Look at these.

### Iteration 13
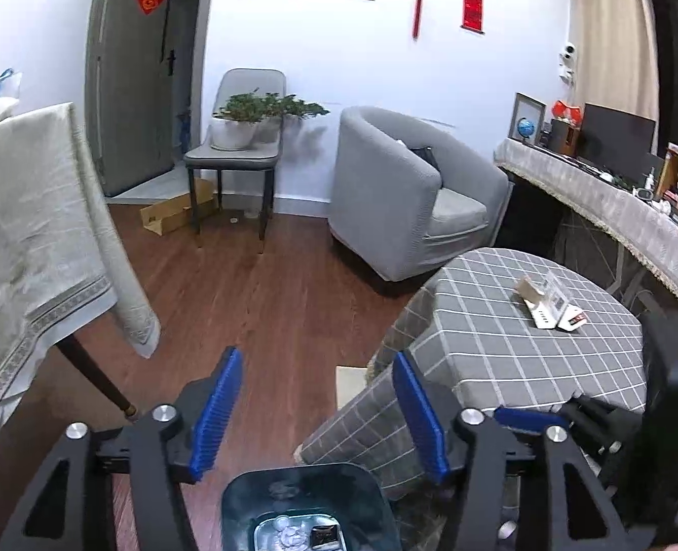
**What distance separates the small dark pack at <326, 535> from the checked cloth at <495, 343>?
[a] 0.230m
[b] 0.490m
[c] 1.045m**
b

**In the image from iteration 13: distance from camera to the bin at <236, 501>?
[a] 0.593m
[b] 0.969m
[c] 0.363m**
c


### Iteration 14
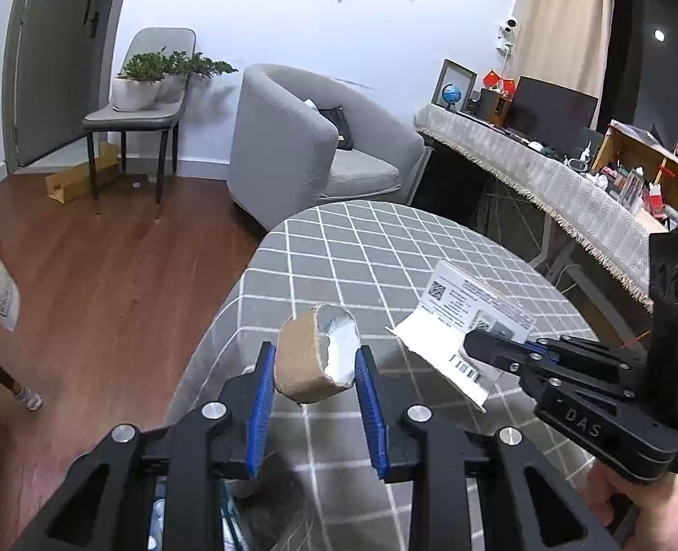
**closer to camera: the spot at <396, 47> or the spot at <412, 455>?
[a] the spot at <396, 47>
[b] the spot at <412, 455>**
b

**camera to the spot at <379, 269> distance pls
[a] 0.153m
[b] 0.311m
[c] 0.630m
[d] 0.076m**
b

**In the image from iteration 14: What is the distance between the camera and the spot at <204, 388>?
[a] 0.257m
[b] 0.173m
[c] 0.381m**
a

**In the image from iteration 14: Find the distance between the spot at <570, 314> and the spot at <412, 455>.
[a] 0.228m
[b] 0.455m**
b

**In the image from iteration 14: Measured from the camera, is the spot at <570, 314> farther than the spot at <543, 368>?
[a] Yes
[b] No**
a

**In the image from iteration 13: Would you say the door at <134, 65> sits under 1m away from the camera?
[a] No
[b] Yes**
a

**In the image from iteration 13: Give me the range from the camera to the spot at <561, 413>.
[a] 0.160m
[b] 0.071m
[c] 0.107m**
a

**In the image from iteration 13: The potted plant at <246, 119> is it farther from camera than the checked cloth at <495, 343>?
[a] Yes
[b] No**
a

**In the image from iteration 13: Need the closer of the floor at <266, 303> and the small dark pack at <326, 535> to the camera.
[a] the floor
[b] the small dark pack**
b

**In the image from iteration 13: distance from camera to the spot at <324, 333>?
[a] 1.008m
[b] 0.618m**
a

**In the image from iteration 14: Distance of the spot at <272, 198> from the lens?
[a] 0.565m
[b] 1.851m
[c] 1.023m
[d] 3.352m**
c

